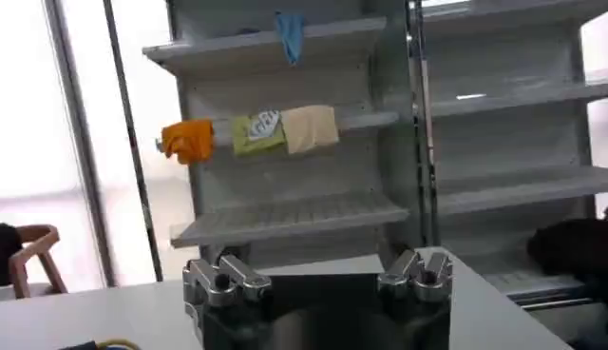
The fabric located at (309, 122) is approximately 7.2 inches in width.
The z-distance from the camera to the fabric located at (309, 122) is 45.0 inches.
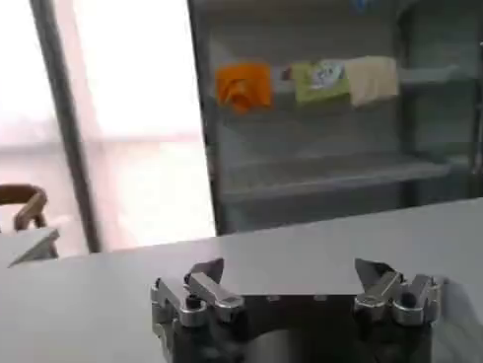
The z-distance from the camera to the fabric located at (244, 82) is 42.1 inches.
